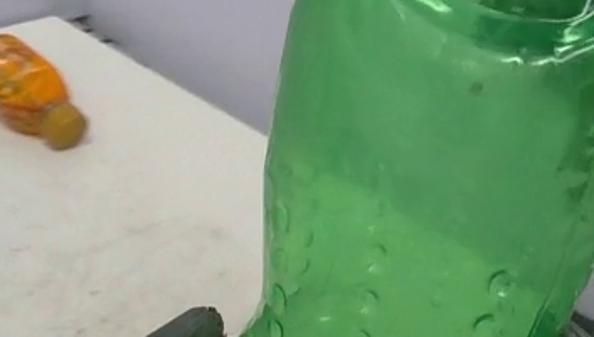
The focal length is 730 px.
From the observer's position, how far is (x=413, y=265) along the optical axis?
10.2 centimetres

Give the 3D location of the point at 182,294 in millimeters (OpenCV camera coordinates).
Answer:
(-92, 104, 610)

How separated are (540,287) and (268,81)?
796 millimetres

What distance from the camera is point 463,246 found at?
101mm

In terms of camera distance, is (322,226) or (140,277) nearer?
(322,226)

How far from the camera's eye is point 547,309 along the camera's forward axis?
0.349ft

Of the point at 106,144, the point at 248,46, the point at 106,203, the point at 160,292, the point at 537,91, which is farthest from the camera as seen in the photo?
the point at 248,46

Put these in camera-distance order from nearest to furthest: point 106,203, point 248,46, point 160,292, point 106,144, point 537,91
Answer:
point 537,91 < point 160,292 < point 106,203 < point 106,144 < point 248,46

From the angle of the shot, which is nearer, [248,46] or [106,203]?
[106,203]

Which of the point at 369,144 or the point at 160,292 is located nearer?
the point at 369,144

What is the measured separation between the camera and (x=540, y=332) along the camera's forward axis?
0.107 metres

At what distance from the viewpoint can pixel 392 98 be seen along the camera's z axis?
9.7 centimetres

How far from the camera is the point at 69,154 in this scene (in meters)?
0.729

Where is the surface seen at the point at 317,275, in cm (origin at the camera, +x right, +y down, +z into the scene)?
(0.3, 1.6, 10.7)

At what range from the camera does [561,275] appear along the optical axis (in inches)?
4.11

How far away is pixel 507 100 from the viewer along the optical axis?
0.094 meters

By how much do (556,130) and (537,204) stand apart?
0.036 feet

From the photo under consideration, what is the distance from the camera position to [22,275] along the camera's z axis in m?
0.587

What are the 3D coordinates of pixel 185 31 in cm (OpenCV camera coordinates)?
(-12.9, -16.3, 92.7)

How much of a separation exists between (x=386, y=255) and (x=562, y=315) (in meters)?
0.032

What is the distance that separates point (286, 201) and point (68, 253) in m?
0.546

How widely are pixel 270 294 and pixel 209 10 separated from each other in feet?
2.675
